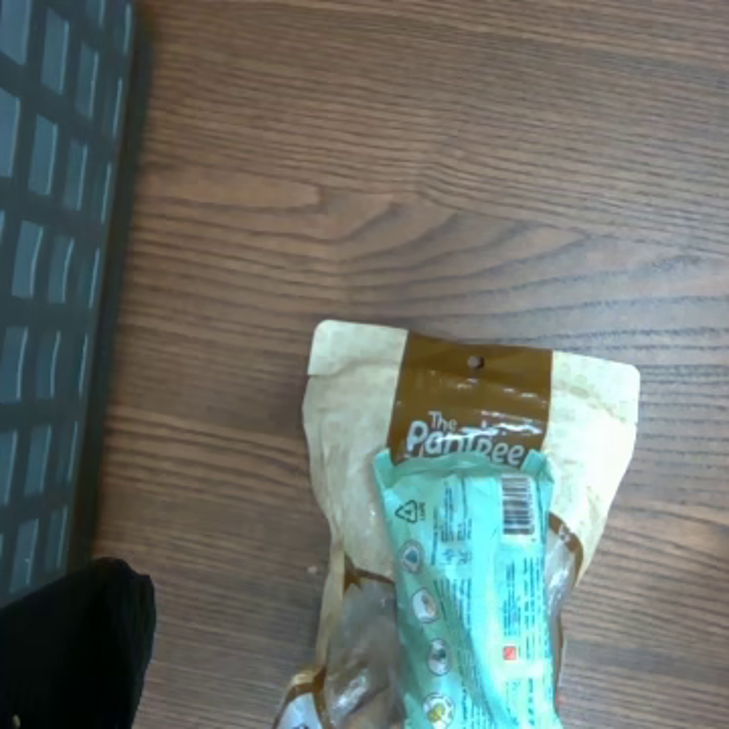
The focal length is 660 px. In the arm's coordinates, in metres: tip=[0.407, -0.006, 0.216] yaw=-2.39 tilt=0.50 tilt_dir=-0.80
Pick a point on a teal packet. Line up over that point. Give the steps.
Teal packet: pixel (464, 503)
Going straight down, the gripper lands at: (460, 464)
Gap right in the picture ≈ 0.002 m
Gap up in the picture ≈ -0.015 m
Picture right, in the arm's axes = (cos(yaw), sin(yaw)) = (cos(-2.39), sin(-2.39)) = (-0.731, -0.683)
Picture up, in the arm's axes = (-sin(yaw), cos(yaw)) = (0.683, -0.731)
Move = gap right × picture right + gap up × picture up = 0.002 × (-0.731, -0.683) + (-0.015) × (0.683, -0.731) = (-0.012, 0.010) m
New position = tip + move = (0.407, -0.006) + (-0.012, 0.010) = (0.395, 0.004) m
Length of the move = √((-0.012)² + 0.010²) = 0.016 m
Lined up to begin with (within 0.02 m)? 0.016 < 0.02, so yes
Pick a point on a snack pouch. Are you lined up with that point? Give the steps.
Snack pouch: pixel (420, 395)
Going straight down, the gripper lands at: (460, 464)
Gap right in the picture ≈ -0.019 m
Gap up in the picture ≈ 0.028 m
Picture right, in the arm's axes = (cos(yaw), sin(yaw)) = (cos(-2.39), sin(-2.39)) = (-0.731, -0.683)
Picture up, in the arm's axes = (-sin(yaw), cos(yaw)) = (0.683, -0.731)
Move = gap right × picture right + gap up × picture up = -0.019 × (-0.731, -0.683) + 0.028 × (0.683, -0.731) = (0.033, -0.007) m
New position = tip + move = (0.407, -0.006) + (0.033, -0.007) = (0.440, -0.013) m
Length of the move = √(0.033² + (-0.007)²) = 0.034 m
Lined up (within 0.02 m)? 0.034 ≥ 0.02, so no
